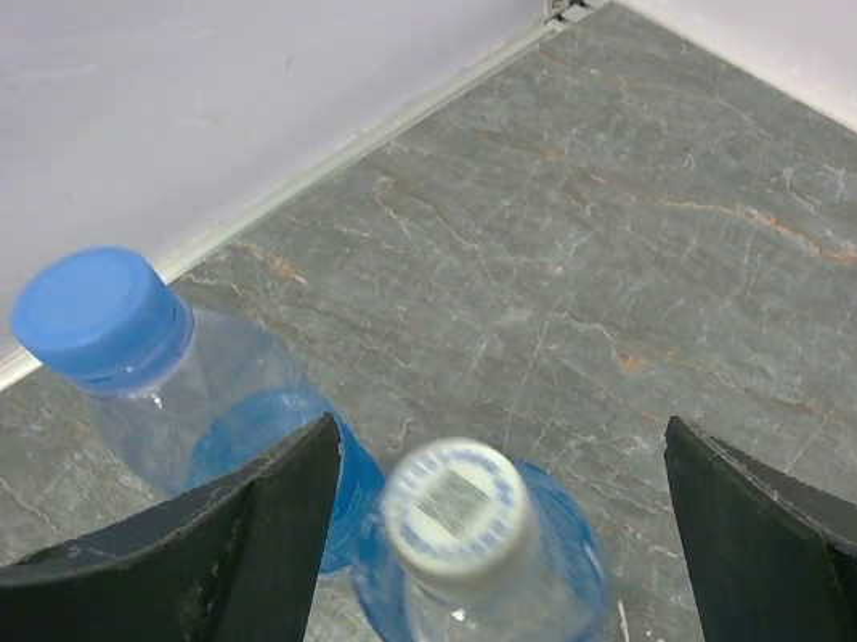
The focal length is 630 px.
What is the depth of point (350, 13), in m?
0.47
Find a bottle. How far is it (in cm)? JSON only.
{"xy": [194, 390], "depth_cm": 16.6}
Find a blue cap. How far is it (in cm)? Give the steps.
Location: (101, 321)
Opposite edges: (48, 266), (158, 376)
Size in the image = sqrt((158 - 48)**2 + (376 - 266)**2) = 156 px
True size ~ 3.6 cm
Distance from the camera = focal length * true size / size in the image = 630 * 3.6 / 156 = 14.5 cm
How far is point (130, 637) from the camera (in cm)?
6.7
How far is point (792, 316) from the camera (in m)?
0.39
